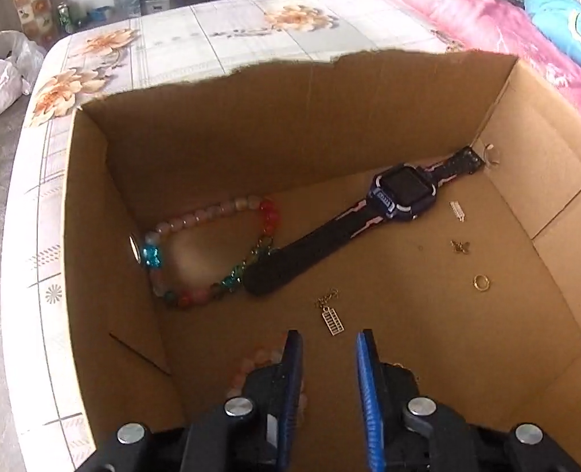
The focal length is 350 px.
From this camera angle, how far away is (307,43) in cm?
39.0

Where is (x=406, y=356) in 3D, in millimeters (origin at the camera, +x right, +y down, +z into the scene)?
(70, 73, 196)

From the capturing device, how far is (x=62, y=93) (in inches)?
12.72

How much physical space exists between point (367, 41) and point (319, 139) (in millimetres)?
280

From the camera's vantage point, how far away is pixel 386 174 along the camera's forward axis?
251mm

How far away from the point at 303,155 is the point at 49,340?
0.212m

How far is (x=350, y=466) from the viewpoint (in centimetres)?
15.9

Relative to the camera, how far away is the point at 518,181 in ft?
0.812

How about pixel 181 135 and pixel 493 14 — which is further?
pixel 493 14

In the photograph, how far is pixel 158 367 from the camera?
0.533 feet

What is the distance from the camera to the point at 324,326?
0.204m

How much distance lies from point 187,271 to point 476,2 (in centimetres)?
65.6

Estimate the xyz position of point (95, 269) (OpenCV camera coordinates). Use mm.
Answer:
(-75, 12, 120)

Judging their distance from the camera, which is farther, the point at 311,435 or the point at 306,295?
the point at 306,295

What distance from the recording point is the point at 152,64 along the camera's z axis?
354 millimetres

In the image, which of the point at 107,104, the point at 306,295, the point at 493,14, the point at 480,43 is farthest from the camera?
the point at 493,14

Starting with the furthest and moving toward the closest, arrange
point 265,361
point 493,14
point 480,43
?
1. point 493,14
2. point 480,43
3. point 265,361

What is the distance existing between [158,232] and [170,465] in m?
0.183

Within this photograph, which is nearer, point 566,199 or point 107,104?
point 107,104

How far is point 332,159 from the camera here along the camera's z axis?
0.797 ft

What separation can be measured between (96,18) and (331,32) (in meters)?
1.723

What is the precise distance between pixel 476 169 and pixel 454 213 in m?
0.061

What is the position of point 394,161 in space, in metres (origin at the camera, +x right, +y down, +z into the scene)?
(0.083, -0.061, 0.270)
